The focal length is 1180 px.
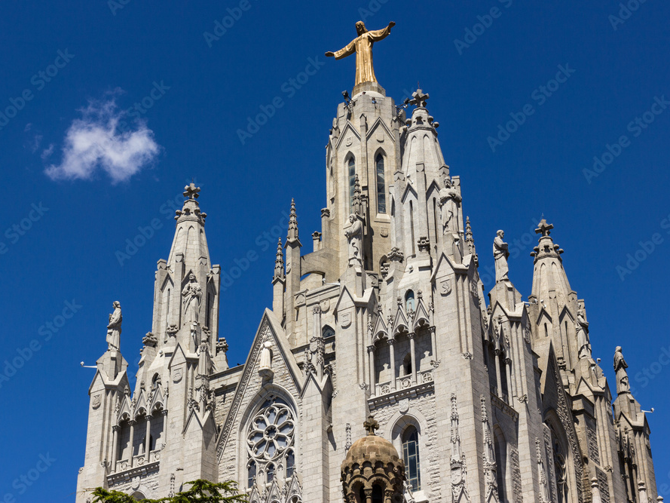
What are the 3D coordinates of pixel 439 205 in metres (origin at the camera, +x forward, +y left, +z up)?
(44.98, -3.97, 1.75)

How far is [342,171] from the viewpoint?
5351cm

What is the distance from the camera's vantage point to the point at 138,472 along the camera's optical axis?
149 feet

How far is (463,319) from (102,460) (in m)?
16.0

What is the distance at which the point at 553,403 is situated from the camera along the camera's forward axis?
152ft

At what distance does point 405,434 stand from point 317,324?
5.87m

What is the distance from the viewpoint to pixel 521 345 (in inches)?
1694

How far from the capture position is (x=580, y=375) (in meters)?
51.2

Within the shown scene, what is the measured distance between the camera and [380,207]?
51990 millimetres

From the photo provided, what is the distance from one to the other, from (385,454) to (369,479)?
30.9 inches

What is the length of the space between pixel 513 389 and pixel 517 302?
407cm

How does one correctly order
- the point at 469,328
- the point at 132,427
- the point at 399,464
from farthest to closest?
the point at 132,427 → the point at 469,328 → the point at 399,464

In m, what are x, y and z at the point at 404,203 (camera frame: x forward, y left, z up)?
(45.93, -2.70, 1.85)

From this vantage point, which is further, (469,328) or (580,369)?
(580,369)

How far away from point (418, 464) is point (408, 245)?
9.33m

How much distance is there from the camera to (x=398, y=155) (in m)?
53.3

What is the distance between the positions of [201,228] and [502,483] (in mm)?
19223

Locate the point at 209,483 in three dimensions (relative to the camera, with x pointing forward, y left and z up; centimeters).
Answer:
(3472, 371, -685)

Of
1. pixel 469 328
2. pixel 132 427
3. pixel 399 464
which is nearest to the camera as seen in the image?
pixel 399 464

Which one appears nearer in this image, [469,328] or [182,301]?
[469,328]

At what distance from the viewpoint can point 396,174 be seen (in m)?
47.0

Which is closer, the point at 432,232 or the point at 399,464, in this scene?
the point at 399,464

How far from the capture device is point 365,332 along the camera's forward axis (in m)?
42.0
